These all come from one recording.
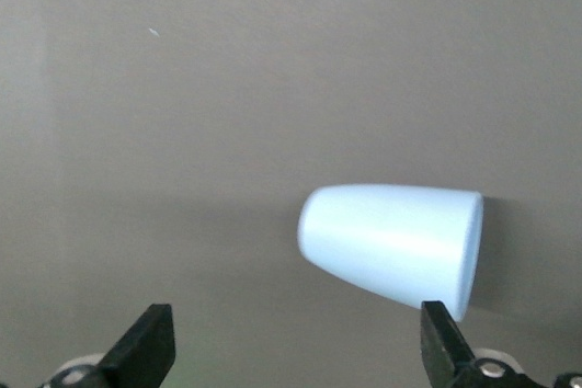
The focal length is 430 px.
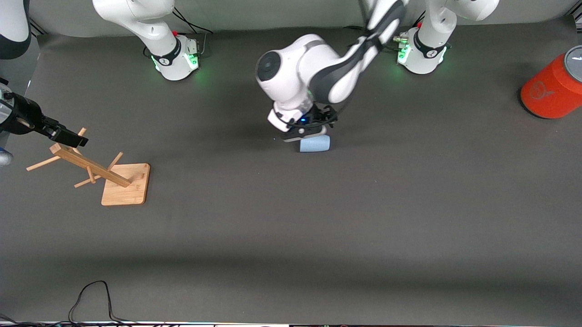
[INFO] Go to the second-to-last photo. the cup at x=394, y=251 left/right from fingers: Right by 4.9 cm.
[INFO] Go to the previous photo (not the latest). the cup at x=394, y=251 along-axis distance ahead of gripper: 7.9 cm.
